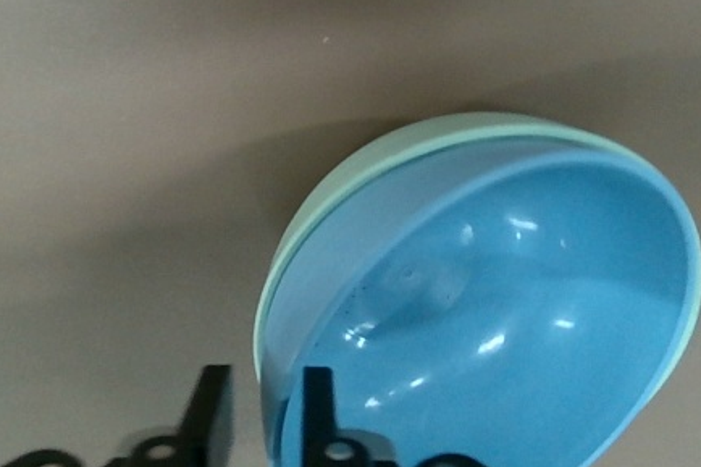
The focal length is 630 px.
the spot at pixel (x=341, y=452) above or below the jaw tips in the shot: below
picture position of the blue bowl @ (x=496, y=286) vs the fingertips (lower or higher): higher
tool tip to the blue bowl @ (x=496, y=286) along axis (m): 0.05
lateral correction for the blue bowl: right
